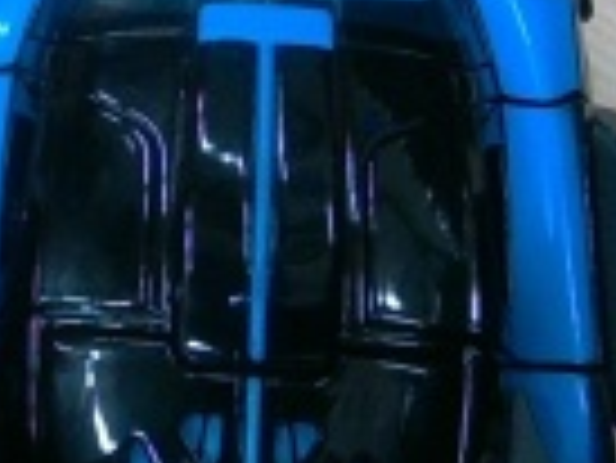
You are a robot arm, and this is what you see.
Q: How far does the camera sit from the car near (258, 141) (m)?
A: 0.075
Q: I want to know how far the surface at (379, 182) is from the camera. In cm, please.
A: 7.7
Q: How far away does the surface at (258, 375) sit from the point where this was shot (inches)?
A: 2.8
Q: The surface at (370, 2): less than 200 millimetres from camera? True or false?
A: true
